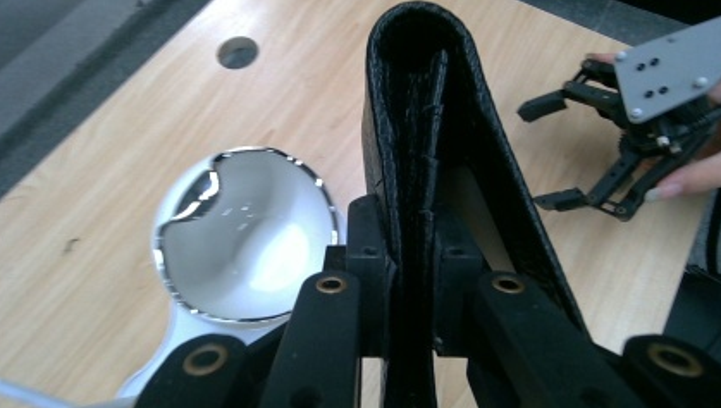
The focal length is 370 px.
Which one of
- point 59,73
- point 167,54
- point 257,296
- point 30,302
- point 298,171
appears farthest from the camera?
point 59,73

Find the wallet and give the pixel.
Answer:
[425,128]

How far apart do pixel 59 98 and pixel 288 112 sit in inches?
45.04

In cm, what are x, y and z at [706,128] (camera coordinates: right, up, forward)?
(23.8, 5.2, 25.5)

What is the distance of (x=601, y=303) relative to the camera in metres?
0.327

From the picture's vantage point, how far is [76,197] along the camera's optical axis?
376 millimetres

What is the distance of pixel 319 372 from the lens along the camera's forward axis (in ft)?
0.169

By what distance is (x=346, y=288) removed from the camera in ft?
0.232

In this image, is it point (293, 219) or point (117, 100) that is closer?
point (293, 219)

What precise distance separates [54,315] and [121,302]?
2.36 inches

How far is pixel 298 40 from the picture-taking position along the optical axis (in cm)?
44.5

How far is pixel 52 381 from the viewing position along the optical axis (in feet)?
1.028

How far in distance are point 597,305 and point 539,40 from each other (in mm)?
303

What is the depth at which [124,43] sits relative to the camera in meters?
1.216

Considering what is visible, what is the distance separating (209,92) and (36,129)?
104.9 centimetres

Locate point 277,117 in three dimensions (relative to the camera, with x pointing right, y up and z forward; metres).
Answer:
(-0.090, 0.093, 0.405)

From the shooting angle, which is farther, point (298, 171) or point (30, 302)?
point (30, 302)

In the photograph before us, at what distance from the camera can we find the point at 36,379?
12.36 inches
